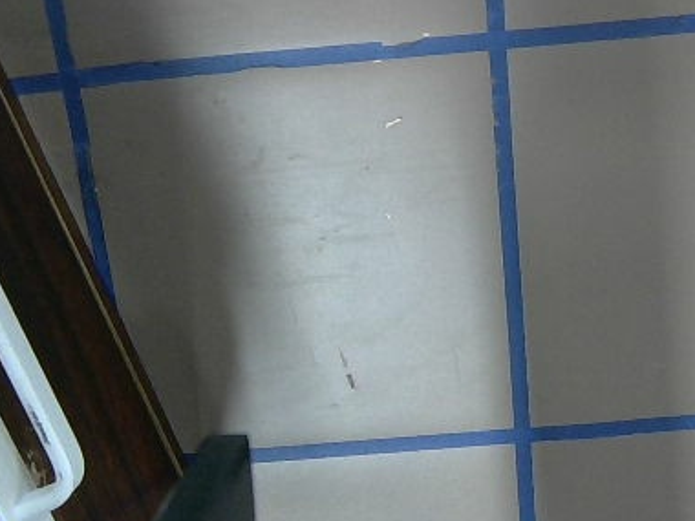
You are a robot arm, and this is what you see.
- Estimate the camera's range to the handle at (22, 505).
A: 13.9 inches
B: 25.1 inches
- A
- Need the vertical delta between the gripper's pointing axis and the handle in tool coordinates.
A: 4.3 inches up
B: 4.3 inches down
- B
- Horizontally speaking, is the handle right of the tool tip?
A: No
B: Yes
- A
